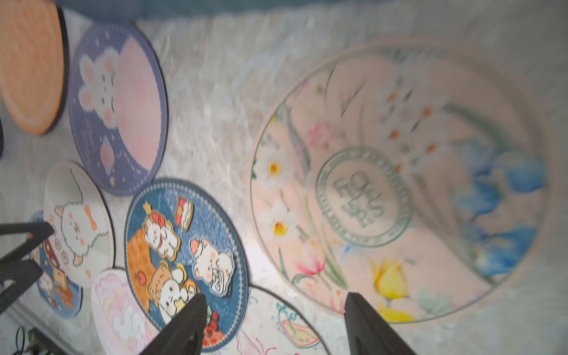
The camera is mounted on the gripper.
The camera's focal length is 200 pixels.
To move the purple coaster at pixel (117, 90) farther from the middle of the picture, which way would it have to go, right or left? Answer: left
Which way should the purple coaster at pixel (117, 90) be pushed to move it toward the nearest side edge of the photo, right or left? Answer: left
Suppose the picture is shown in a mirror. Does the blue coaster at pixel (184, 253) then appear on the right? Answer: yes
